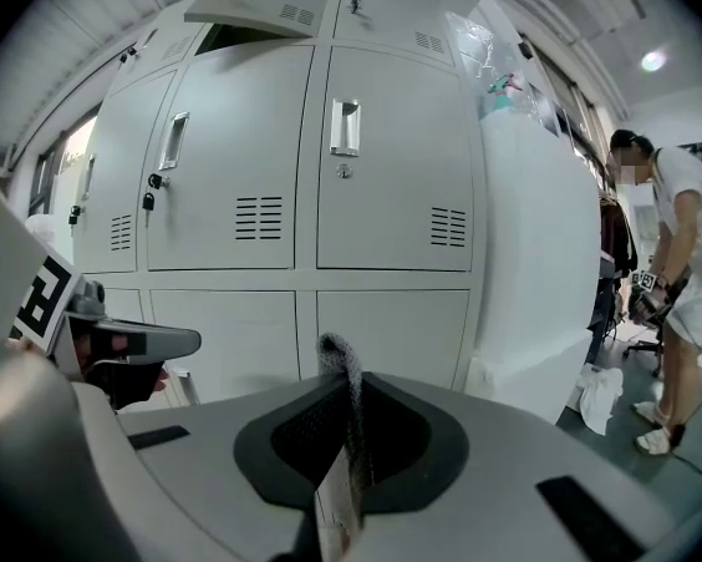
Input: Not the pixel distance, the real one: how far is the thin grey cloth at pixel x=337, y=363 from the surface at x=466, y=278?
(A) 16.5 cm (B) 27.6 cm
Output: B
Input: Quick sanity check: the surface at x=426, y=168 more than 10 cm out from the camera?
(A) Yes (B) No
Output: A
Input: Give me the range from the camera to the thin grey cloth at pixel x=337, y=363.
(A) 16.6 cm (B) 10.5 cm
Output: B
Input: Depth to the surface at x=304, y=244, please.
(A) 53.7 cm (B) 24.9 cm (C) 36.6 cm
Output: B
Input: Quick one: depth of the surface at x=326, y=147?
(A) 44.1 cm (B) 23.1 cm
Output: B
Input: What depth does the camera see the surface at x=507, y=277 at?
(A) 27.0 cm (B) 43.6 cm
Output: A
